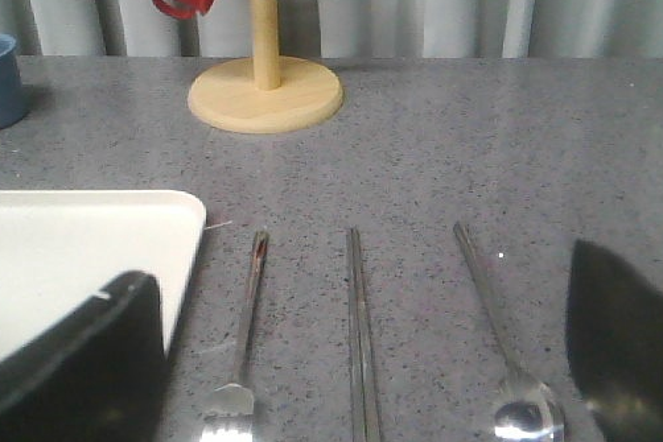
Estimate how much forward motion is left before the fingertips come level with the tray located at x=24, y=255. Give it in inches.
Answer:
10.9 in
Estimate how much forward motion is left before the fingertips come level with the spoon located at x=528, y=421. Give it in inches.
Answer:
6.4 in
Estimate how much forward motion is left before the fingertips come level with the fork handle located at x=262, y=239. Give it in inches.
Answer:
11.7 in
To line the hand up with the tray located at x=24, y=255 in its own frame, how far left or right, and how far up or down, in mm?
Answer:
224 mm to the left, 155 mm down
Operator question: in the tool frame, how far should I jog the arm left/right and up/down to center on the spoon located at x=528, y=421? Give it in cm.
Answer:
8.3 cm to the right, 18.3 cm down
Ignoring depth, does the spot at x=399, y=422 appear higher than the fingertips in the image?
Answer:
No
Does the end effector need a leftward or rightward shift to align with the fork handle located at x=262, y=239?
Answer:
Left
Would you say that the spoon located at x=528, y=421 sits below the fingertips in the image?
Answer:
Yes
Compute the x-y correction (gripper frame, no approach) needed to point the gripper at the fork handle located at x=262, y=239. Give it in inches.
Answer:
2.8 in to the left, 6.1 in down
